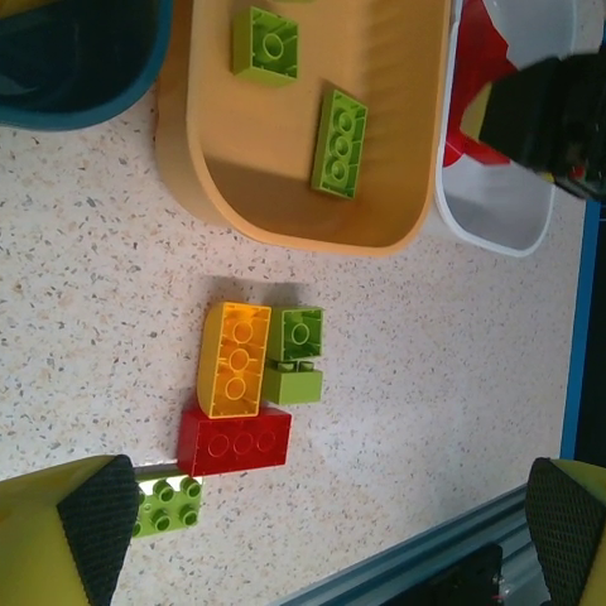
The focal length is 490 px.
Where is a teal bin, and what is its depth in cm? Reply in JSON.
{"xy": [62, 66], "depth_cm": 21.9}
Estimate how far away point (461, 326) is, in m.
0.456
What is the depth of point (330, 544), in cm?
36.7
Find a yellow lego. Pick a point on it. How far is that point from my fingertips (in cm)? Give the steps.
Where the fingertips would meet: at (331, 482), depth ≈ 9.3 cm
Yellow lego: at (236, 327), depth ≈ 27.8 cm
Forward = object depth - fingertip depth = 27.8 - 9.3 = 18.5 cm
Right of the fingertips ≈ -5.1 cm
Down from the fingertips ≈ -2.0 cm
Total distance = sqrt(forward^2 + right^2 + down^2) = sqrt(18.5^2 + (-5.1)^2 + (-2.0)^2) = 19.3 cm
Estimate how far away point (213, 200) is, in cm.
20.8
